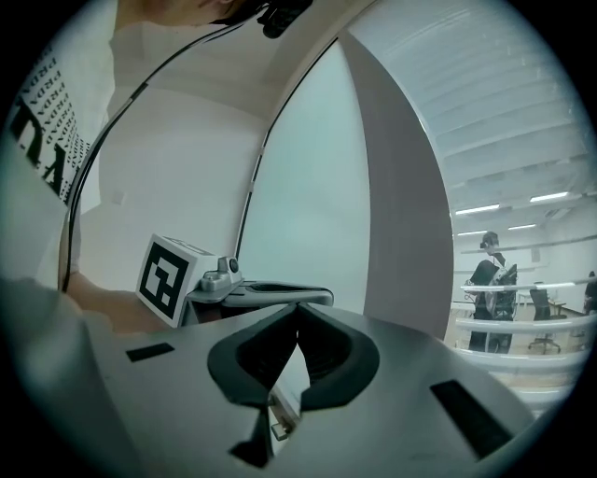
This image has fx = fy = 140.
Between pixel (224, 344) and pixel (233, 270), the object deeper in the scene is pixel (233, 270).
